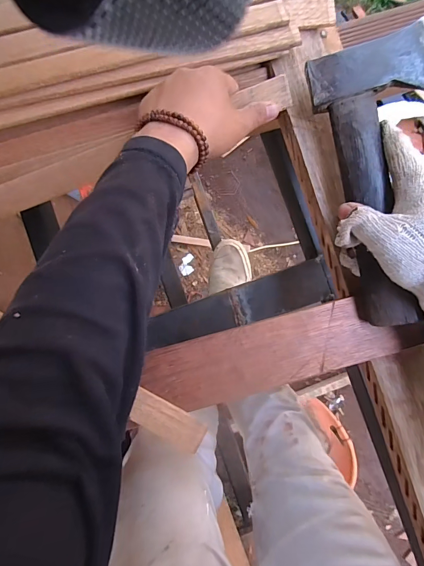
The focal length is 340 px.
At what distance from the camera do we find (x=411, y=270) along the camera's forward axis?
0.916 ft

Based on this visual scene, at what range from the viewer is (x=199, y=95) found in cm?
27.3

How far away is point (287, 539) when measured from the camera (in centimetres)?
40.8

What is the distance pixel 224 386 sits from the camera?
34.0cm

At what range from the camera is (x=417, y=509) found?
36.8 centimetres

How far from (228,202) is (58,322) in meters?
1.451

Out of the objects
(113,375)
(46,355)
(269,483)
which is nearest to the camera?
(46,355)

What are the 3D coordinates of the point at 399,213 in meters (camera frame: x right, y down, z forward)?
(0.161, -0.060, 0.292)

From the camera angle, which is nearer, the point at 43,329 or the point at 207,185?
the point at 43,329

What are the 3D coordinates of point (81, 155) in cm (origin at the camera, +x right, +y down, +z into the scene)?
(-13.4, -13.1, 34.4)

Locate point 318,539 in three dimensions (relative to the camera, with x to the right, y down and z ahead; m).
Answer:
(0.118, 0.285, 0.397)

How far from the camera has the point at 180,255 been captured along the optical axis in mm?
1526

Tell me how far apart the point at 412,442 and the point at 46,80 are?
519 mm

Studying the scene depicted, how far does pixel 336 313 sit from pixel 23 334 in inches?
10.89

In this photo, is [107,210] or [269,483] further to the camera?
[269,483]

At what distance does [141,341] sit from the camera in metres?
0.236

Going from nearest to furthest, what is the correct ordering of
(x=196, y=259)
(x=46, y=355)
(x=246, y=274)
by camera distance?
(x=46, y=355), (x=246, y=274), (x=196, y=259)

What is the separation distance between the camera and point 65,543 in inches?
6.48

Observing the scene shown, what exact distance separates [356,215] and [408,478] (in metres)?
0.280

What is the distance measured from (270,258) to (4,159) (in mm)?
1309

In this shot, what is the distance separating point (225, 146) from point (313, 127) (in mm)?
124

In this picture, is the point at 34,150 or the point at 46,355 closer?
the point at 46,355

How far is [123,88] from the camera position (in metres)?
0.343
